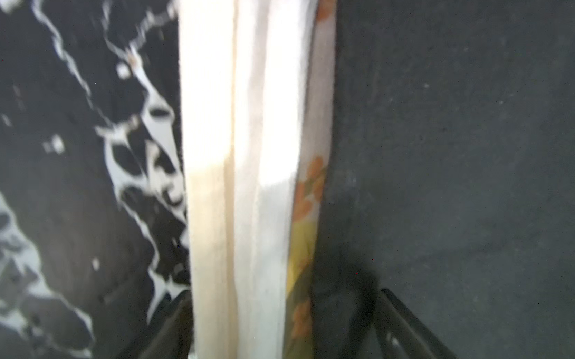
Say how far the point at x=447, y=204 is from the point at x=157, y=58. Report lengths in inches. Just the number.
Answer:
5.0
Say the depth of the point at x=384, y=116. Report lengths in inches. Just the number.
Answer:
3.5
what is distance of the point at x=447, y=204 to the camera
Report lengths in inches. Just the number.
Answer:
3.9
